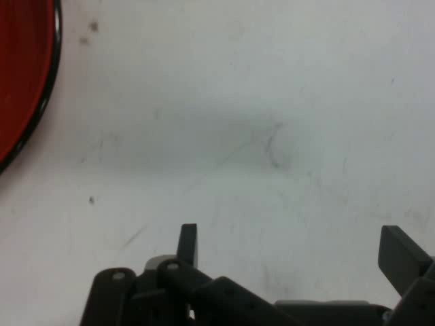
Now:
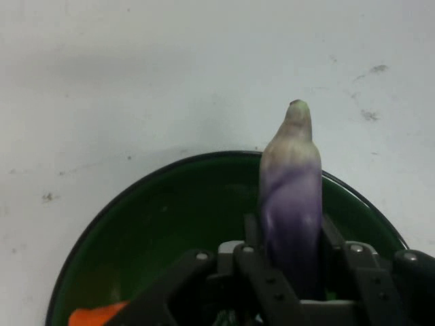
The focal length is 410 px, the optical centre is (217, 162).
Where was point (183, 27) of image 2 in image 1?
out of view
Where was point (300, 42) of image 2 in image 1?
out of view
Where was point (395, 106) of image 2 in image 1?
out of view
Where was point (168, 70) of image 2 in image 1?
out of view
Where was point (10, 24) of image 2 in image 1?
out of view
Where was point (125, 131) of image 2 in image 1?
out of view
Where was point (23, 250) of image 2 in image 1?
out of view
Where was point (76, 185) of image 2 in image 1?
out of view
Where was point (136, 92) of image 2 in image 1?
out of view
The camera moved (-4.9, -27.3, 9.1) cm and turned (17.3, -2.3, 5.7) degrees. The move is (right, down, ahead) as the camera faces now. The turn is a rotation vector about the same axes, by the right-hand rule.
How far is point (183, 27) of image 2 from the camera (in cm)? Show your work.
In image 1: out of view, so can't triangulate
Depth by eye ≈ 31.9 cm
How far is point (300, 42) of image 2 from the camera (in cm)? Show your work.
In image 1: out of view, so can't triangulate
Depth by eye ≈ 31.2 cm
